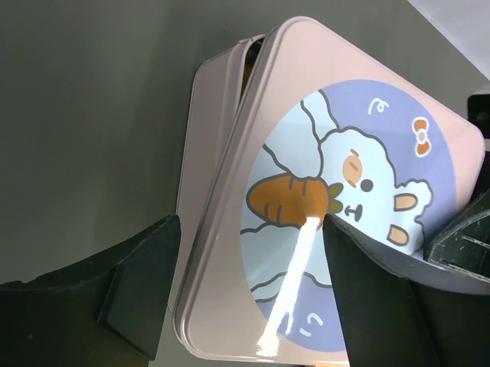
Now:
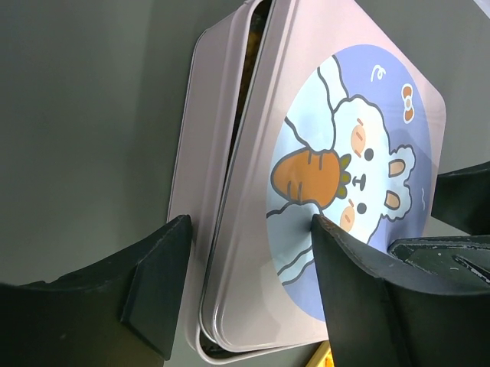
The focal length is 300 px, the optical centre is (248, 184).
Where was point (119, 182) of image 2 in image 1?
[128, 208]
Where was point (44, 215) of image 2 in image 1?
[63, 239]
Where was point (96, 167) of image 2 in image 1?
[108, 195]
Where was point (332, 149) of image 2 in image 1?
[319, 177]
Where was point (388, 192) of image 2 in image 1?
moved
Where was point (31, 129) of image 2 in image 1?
[53, 164]
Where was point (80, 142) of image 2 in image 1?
[94, 174]
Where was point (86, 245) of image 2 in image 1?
hidden
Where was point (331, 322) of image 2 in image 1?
on the gripper
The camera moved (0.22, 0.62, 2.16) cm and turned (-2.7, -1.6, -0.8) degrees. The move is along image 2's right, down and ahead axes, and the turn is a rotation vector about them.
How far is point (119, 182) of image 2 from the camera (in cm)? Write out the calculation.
Same point in image 1: (128, 208)
Lens distortion: small
Without the rotation = (128, 208) rotated by (2.7, 1.6, 0.8) degrees = (138, 192)
Disparity in x = 138 - 119 = 19 px
Pixels from centre = 138 - 248 = -110 px
Depth = (focal length · move right - pixels from centre · move ahead) / disparity = (300 · 0.22 - (-110) · 2.16) / 19 = (66 - (-237.6)) / 19 = 303.6 / 19 = 16.0 cm
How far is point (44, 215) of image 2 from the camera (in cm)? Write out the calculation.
Same point in image 1: (63, 239)
Lens distortion: small
Without the rotation = (63, 239) rotated by (2.7, 1.6, 0.8) degrees = (75, 221)
Disparity in x = 75 - 44 = 31 px
Pixels from centre = 75 - 248 = -173 px
Depth = (focal length · move right - pixels from centre · move ahead) / disparity = (300 · 0.22 - (-173) · 2.16) / 31 = (66 - (-373.68)) / 31 = 439.68 / 31 = 14.2 cm
